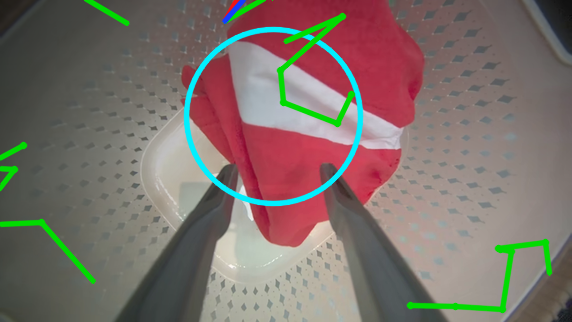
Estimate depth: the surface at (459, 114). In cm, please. about 17.1 cm
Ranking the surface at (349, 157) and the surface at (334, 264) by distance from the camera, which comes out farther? the surface at (334, 264)
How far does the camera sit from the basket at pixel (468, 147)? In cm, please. about 16.5 cm
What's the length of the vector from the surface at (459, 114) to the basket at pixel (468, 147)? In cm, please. about 2.7 cm
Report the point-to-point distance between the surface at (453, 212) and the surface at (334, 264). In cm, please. about 10.0 cm
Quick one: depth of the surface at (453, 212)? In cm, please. about 14.8 cm
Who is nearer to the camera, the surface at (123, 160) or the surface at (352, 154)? the surface at (352, 154)
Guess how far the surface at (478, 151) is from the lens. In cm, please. about 15.7 cm
